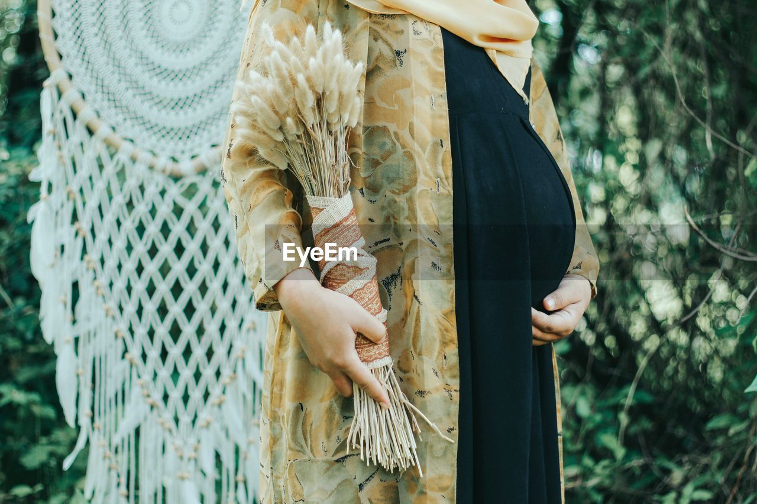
distance camera the dried flower bouquet
[cm] No need to be exact. Write numbers in words.
Ninety-nine centimetres
need distance the woven fabric wrap at 348,270 to the dried flower bouquet at 319,158
[cm] No need to be exact. Write numbers in words.
Eleven centimetres
Could you work out the distance between point 326,358 and point 284,350? [cm] No need to be exact. Write numbers in words.
Twelve centimetres
Quick one: depth of the woven fabric wrap at 348,270? [cm] No need to be exact. Write numbers in words.
One hundred centimetres
How far away from the viewer does point 286,144 sit? [cm] No need to be exact. Write numbers in words.
Ninety-nine centimetres
Estimate how far from the lens point 326,358 is. [cm] No need to be exact. Write numbers in words.
Ninety-seven centimetres
What is the depth value of point 284,350? [cm] No need to be exact. Write numbers in words.
One hundred seven centimetres
